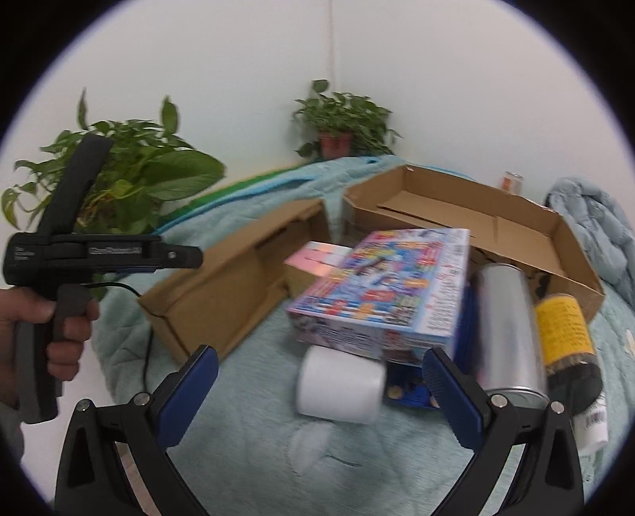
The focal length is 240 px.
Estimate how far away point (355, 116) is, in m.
0.721
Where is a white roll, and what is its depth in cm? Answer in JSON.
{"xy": [340, 386], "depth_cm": 15.4}
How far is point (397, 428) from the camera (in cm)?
15.3
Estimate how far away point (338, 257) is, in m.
0.241
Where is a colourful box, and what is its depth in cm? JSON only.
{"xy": [391, 303], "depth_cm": 16.0}
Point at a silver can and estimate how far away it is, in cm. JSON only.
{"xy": [508, 366], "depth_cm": 11.3}
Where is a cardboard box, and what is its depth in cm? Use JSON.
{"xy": [214, 303], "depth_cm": 20.2}
